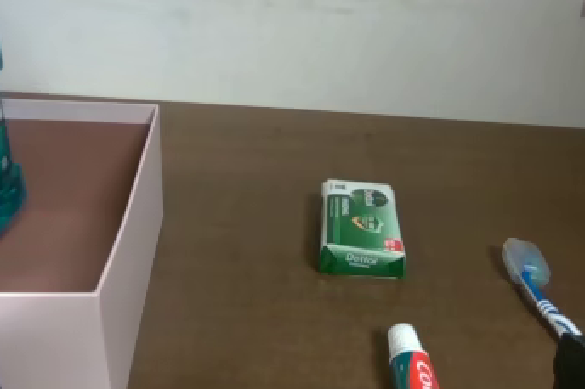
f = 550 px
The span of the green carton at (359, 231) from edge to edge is 5.3 cm.
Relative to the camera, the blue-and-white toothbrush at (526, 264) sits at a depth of 38.0 cm.
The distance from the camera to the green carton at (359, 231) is 37.9 cm.
